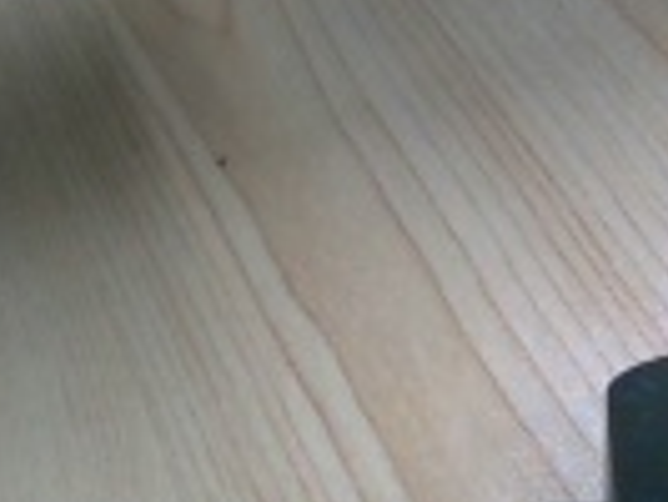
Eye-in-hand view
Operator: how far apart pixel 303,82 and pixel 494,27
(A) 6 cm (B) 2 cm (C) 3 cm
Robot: C
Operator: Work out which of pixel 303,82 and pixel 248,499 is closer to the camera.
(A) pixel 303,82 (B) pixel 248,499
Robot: B
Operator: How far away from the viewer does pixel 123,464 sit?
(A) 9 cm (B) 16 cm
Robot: B
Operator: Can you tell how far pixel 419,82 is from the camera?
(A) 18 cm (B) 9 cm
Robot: A
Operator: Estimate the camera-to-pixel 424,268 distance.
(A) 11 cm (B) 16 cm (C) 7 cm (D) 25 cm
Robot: B
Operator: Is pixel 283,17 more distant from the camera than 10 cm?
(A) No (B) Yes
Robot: B
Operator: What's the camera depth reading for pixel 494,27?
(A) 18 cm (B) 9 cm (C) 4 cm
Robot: A
